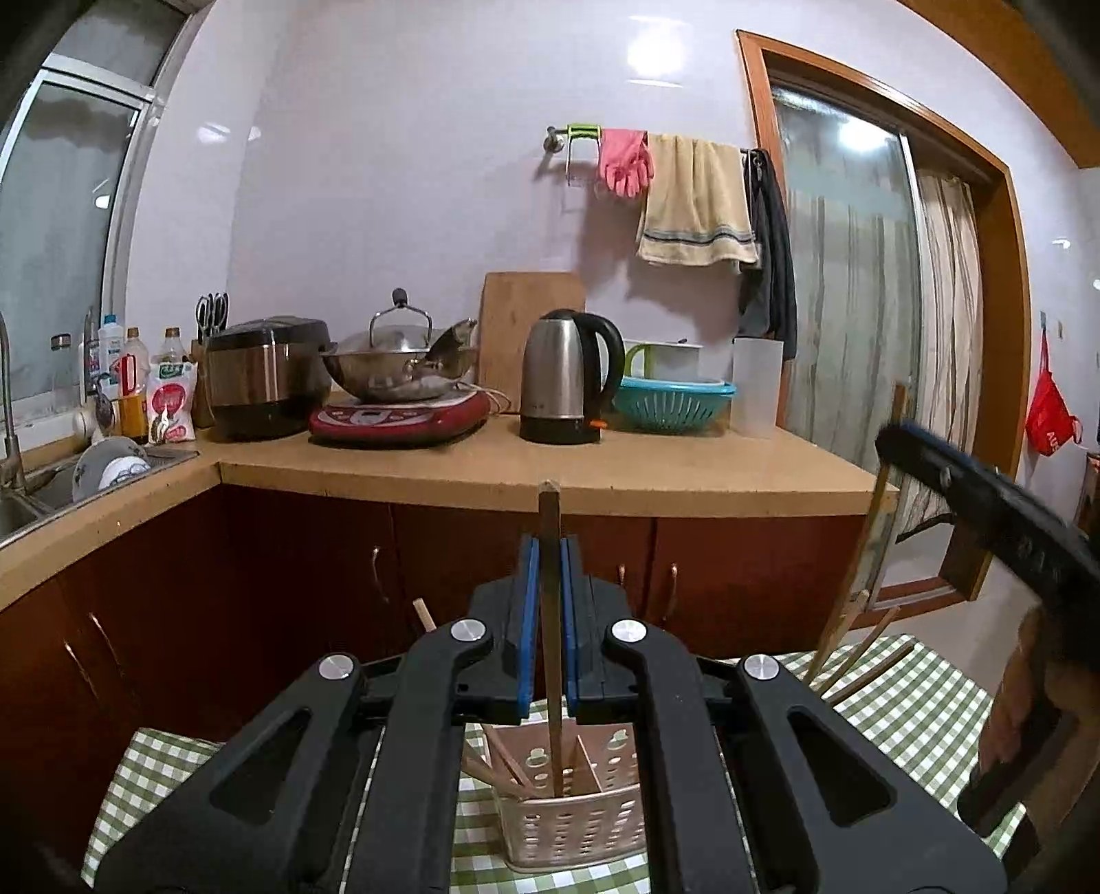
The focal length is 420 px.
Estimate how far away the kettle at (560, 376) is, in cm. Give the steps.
Real size ≈ 17.4 cm
Endpoints: (523, 374), (621, 380)
Apparent size = sqrt((621 - 523)^2 + (380 - 374)^2) = 98 px
Depth = focal length * real size / apparent size = 420 * 17.4 / 98 = 74.6 cm
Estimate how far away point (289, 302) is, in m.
1.053
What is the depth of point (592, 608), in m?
0.087
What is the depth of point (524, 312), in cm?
100.1
